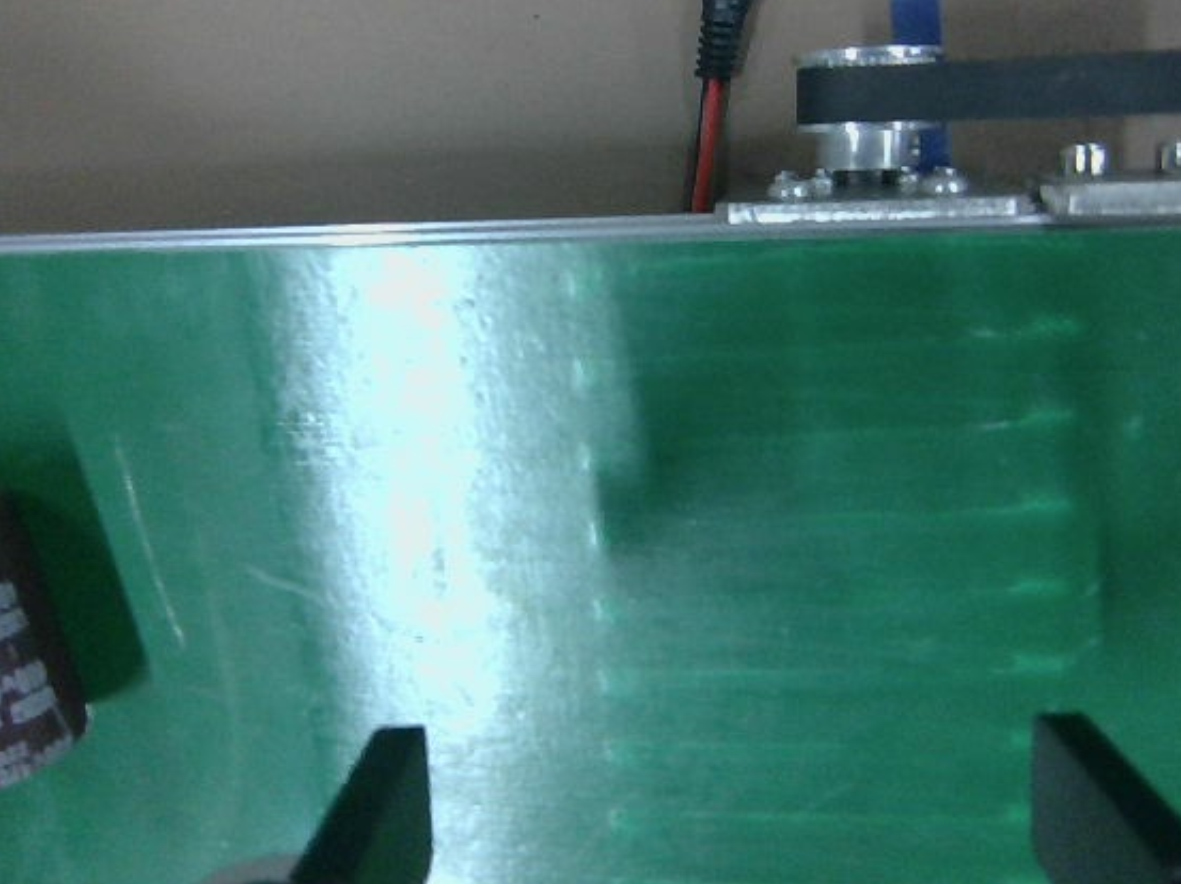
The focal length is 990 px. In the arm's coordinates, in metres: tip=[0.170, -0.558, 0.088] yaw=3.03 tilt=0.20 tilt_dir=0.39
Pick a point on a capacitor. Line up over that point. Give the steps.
Capacitor: pixel (20, 684)
Going straight down, the gripper lands at: (735, 678)
Error right in the image ≈ -0.141 m
Error up in the image ≈ -0.007 m
Image right, in the arm's axes = (cos(yaw), sin(yaw)) = (cos(3.03), sin(3.03)) = (-0.994, 0.111)
Image up, in the arm's axes = (-sin(yaw), cos(yaw)) = (-0.111, -0.994)
Move = error right × image right + error up × image up = -0.141 × (-0.994, 0.111) + (-0.007) × (-0.111, -0.994) = (0.141, -0.009) m
New position = tip + move = (0.170, -0.558) + (0.141, -0.009) = (0.311, -0.567) m
Length of the move = √(0.141² + (-0.009)²) = 0.141 m
Already lined up (within 0.02 m)? 0.141 ≥ 0.02, so no
